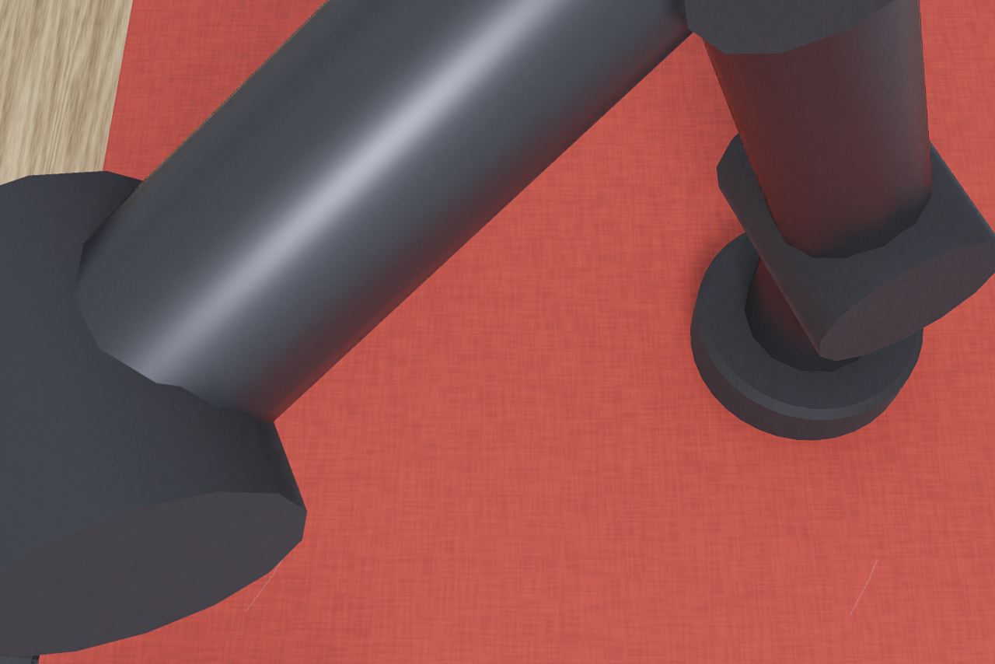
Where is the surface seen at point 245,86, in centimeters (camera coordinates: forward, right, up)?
(29.1, -5.8, 5.7)

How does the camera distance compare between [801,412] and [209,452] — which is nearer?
[209,452]

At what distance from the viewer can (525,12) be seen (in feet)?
0.883

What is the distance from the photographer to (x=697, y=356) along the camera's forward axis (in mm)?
632

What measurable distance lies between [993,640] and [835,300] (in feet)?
0.659

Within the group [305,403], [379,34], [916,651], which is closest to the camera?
[379,34]

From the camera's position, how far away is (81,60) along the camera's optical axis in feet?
5.448

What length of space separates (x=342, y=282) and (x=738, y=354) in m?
0.357

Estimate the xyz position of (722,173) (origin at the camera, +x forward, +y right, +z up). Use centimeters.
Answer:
(54.5, 9.8, 6.9)

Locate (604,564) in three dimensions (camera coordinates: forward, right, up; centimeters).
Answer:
(60.0, 5.1, -11.1)

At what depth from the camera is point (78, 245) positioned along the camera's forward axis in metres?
0.298

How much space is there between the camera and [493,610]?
59.1cm

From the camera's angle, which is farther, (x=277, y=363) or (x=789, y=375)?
(x=789, y=375)

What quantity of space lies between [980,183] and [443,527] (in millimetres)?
350

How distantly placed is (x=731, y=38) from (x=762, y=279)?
0.296 m

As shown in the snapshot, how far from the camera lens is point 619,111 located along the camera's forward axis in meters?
0.714

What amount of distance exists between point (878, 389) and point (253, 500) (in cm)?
39.1

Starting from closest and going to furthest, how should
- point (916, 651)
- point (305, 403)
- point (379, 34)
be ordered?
point (379, 34) → point (916, 651) → point (305, 403)

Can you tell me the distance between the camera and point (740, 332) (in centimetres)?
61.3

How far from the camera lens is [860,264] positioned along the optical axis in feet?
1.601

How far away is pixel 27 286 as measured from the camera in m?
0.290

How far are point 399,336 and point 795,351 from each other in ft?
0.663

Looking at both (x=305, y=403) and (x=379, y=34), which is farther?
(x=305, y=403)
